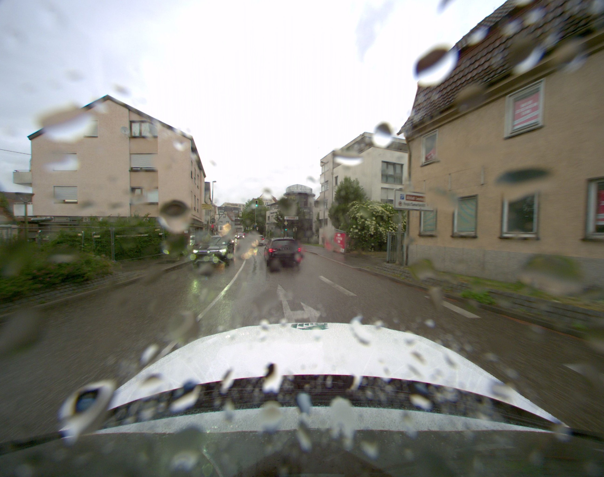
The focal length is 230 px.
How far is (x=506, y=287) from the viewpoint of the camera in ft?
17.1

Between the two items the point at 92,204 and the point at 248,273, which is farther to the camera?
the point at 92,204

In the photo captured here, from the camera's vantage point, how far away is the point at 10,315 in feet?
15.0

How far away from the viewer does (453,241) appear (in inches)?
354

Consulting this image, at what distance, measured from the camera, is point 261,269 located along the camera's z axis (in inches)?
420

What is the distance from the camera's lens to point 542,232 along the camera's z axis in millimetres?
6478

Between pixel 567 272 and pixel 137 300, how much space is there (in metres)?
11.2

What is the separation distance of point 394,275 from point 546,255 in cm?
409

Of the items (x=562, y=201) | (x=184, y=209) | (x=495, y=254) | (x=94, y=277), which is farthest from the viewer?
(x=184, y=209)

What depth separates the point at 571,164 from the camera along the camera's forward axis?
19.4ft

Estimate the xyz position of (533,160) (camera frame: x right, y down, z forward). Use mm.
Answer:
(6702, -2220, 6650)

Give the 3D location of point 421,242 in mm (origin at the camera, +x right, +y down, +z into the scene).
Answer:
(5305, 246, 10428)

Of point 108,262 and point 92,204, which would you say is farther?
point 92,204

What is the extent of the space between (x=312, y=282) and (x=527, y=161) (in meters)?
7.47

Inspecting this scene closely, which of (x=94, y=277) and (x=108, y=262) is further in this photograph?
(x=108, y=262)

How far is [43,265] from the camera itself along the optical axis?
5.45 m

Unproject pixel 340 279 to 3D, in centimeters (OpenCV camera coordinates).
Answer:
(120, 146, 790)

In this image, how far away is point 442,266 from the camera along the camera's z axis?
9395mm

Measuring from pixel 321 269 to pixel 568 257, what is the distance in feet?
25.3

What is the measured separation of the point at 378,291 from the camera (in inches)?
244

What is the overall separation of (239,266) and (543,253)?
11790 mm

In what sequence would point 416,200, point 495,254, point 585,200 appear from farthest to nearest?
point 416,200 → point 495,254 → point 585,200

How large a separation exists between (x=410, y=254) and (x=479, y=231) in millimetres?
4735
